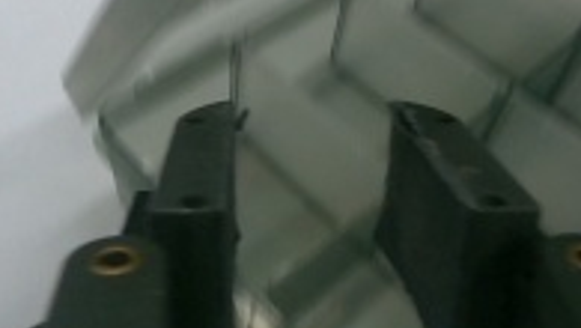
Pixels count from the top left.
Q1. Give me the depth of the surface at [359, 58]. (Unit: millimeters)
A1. 228 millimeters

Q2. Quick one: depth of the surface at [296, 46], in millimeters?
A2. 230 millimeters

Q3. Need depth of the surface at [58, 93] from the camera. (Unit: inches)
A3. 8.9 inches

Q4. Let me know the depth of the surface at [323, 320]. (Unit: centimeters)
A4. 18.4 centimeters

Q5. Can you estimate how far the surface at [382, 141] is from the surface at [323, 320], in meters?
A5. 0.069 meters

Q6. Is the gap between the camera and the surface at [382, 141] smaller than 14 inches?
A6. yep

